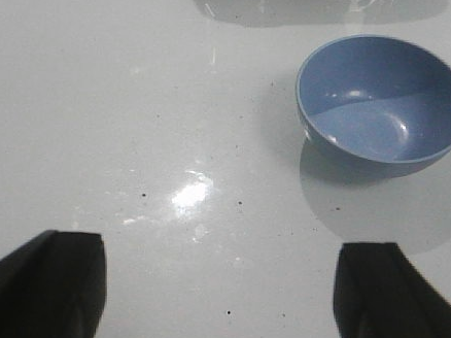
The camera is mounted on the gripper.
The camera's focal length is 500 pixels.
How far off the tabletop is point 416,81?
0.030 m
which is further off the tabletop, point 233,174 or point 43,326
point 43,326
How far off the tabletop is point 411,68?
0.036 m
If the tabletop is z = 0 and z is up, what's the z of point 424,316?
0.263 m
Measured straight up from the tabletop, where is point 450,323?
0.264 m
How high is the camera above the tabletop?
0.349 m
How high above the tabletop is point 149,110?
0.000 m
